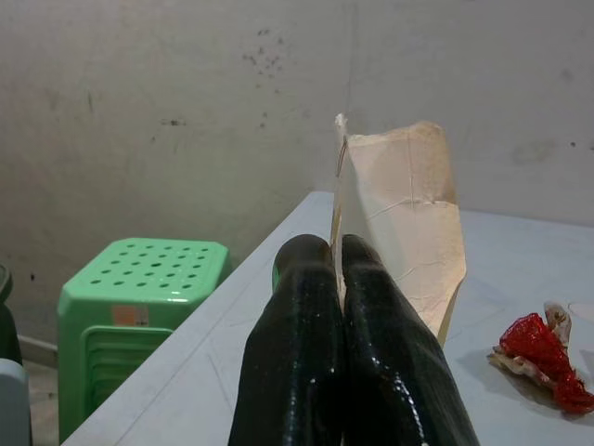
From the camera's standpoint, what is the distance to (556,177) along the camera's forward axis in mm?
823

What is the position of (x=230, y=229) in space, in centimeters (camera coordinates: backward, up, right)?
(-90.7, -1.3, -16.8)

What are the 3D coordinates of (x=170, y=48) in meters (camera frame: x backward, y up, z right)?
(-0.821, 0.384, -0.286)

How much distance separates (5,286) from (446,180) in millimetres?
829

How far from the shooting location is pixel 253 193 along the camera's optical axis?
0.87 meters

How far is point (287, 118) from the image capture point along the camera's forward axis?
821 mm

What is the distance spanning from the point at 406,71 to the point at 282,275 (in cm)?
81.7

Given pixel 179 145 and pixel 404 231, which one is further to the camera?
pixel 179 145

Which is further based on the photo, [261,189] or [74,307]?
[261,189]

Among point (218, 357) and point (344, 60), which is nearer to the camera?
point (218, 357)

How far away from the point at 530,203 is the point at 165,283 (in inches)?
31.09

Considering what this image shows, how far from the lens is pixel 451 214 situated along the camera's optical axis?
0.430 ft

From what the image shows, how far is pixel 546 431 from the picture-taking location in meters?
0.23

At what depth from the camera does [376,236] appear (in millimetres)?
130

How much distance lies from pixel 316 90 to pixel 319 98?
1.7 centimetres

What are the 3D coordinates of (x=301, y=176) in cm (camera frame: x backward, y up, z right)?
(-84.4, 10.6, 0.1)

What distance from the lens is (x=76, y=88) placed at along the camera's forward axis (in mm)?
881

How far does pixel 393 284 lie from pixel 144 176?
93.8 centimetres

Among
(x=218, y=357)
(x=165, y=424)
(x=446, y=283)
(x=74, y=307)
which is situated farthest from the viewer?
(x=74, y=307)

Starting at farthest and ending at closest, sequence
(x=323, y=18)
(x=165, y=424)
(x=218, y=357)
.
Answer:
(x=323, y=18), (x=218, y=357), (x=165, y=424)

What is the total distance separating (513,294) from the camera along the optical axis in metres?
0.41

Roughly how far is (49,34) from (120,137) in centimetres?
27.1

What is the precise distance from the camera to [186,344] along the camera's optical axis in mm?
285
